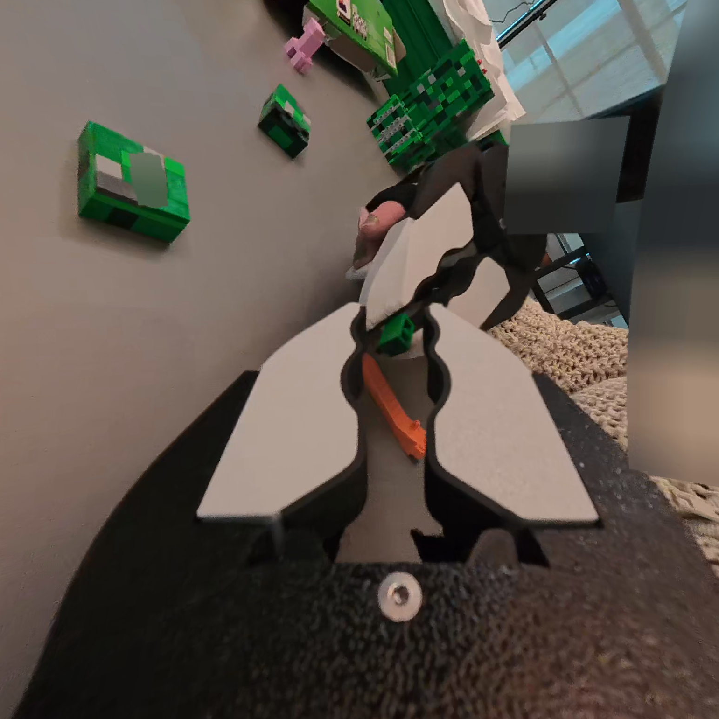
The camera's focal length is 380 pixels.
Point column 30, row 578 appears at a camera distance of 10.2cm.
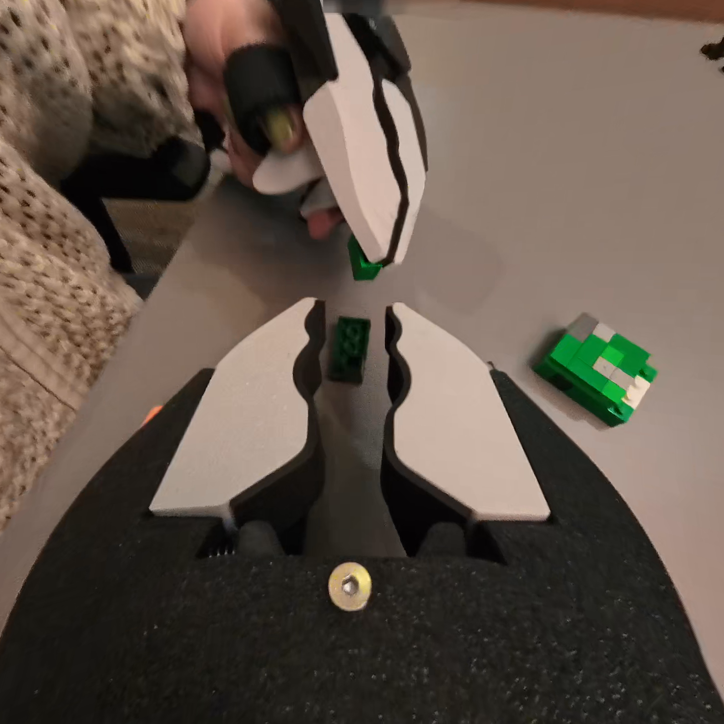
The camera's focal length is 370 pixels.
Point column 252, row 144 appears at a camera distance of 13.9cm.
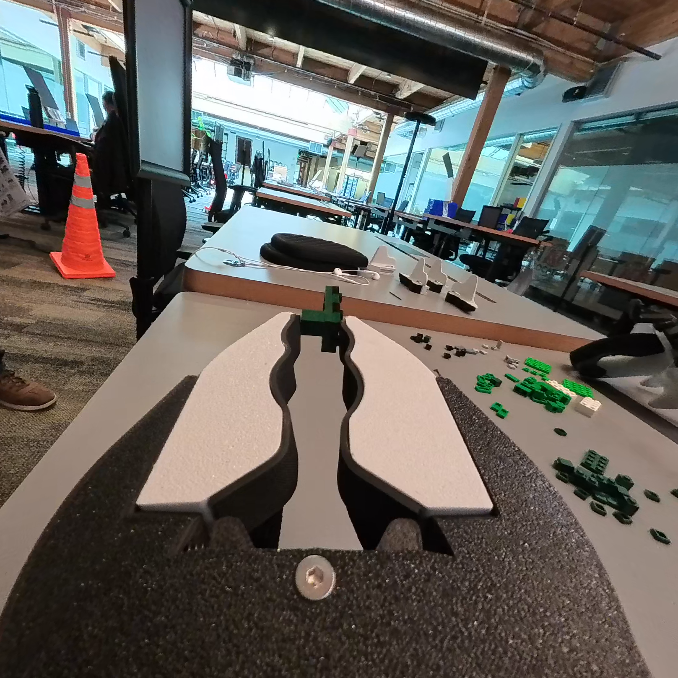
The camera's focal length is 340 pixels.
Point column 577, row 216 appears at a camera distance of 484.1cm.
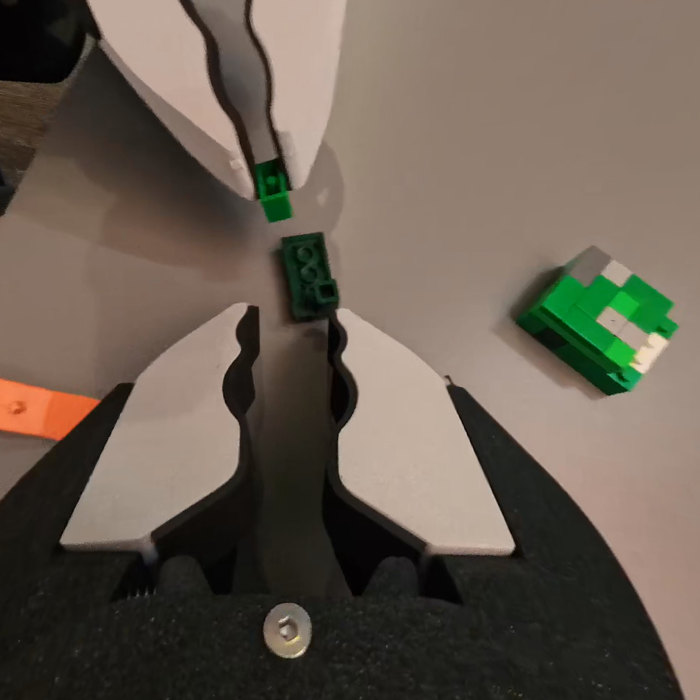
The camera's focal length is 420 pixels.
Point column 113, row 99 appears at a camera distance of 16.9cm.
